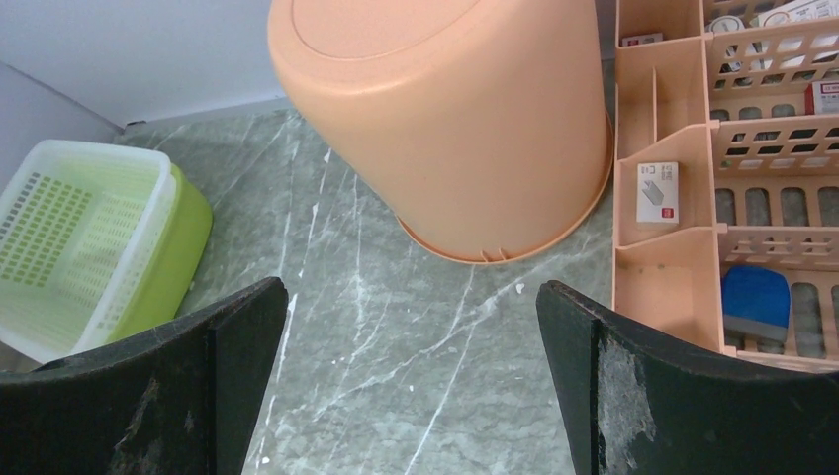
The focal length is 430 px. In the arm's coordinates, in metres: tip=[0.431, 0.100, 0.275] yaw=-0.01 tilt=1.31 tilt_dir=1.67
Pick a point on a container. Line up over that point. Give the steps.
Container: at (446, 89)
Where the gripper would land: (533, 371)
Offset right in the image ≈ 0.004 m
Offset up in the image ≈ 0.114 m
Image right, in the arm's axes = (cos(yaw), sin(yaw)) = (cos(-0.01), sin(-0.01)) = (1.000, -0.010)
Image up, in the arm's axes = (-sin(yaw), cos(yaw)) = (0.010, 1.000)
Move = offset right · image right + offset up · image up = 0.004 · (1.000, -0.010) + 0.114 · (0.010, 1.000) = (0.005, 0.114) m
Target = tip + move = (0.431, 0.100) + (0.005, 0.114) = (0.436, 0.214) m
Distance to move = √(0.005² + 0.114²) = 0.114 m
Lined up before moving (within 0.02 m)? 0.114 ≥ 0.02, so no
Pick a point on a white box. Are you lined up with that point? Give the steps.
White box: at (656, 210)
Where the gripper would land: (533, 371)
Offset right in the image ≈ 0.115 m
Offset up in the image ≈ 0.115 m
Image right, in the arm's axes = (cos(yaw), sin(yaw)) = (cos(-0.01), sin(-0.01)) = (1.000, -0.010)
Image up, in the arm's axes = (-sin(yaw), cos(yaw)) = (0.010, 1.000)
Move = offset right · image right + offset up · image up = 0.115 · (1.000, -0.010) + 0.115 · (0.010, 1.000) = (0.116, 0.114) m
Target = tip + move = (0.431, 0.100) + (0.116, 0.114) = (0.547, 0.214) m
Distance to move = √(0.116² + 0.114²) = 0.163 m
Lined up (within 0.02 m)? 0.163 ≥ 0.02, so no
